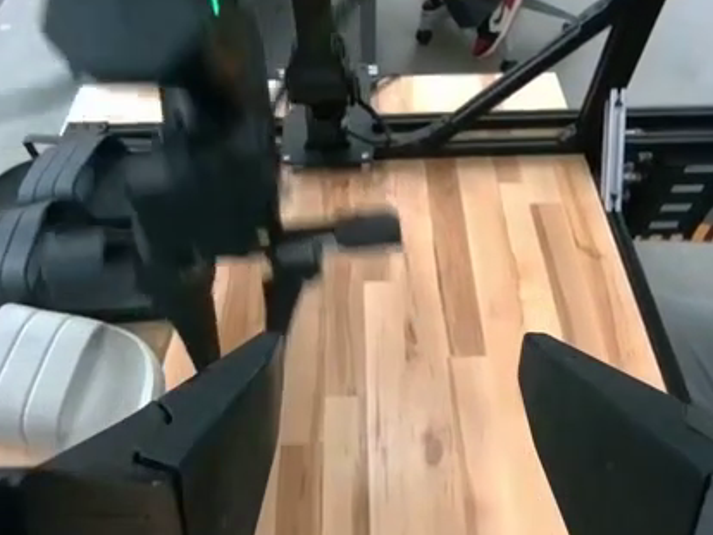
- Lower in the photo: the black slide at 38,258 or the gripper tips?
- The gripper tips are lower in the photo.
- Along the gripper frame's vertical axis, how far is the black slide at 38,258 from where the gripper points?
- The gripper should go 0.095 m down.
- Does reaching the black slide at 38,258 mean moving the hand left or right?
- It's left for the black slide at 38,258.
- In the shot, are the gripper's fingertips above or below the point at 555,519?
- In the shot, the gripper's fingertips are above the point at 555,519.
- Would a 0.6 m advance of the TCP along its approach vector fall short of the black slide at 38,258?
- No
